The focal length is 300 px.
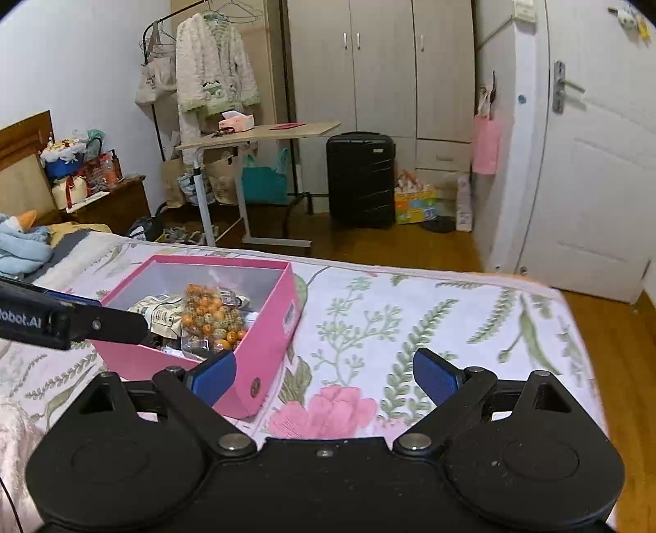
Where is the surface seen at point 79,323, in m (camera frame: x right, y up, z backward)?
(-0.108, -0.017, -0.102)

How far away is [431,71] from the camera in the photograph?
4.317 ft

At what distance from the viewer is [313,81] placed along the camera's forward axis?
1.470 metres

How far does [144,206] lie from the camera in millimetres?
1370

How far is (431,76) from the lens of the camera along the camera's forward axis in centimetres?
133.3

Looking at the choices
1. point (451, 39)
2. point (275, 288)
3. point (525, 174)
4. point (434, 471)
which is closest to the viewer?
point (434, 471)

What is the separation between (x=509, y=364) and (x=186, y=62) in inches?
68.28

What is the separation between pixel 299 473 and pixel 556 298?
2.143 feet

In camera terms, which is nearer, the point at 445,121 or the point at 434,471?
the point at 434,471

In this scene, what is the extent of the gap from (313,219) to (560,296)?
1545 mm

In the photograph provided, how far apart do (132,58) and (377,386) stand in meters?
2.225

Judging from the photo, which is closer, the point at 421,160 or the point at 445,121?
the point at 445,121

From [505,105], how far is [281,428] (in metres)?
1.371

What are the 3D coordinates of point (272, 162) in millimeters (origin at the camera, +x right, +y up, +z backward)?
(-335, 789, -1840)

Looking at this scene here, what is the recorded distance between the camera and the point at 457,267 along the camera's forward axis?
139.2 cm

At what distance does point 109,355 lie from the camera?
1.197 ft

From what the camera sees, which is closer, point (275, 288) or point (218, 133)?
point (275, 288)

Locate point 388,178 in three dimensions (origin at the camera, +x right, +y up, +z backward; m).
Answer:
(0.345, 0.574, -1.548)

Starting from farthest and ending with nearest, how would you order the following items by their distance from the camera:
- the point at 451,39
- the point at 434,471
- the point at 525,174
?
the point at 451,39 > the point at 525,174 > the point at 434,471

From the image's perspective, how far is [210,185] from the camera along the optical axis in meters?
1.745

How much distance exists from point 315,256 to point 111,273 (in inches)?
39.46

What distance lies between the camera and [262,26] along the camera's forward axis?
1.319m

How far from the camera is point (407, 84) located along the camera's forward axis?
139.2 cm
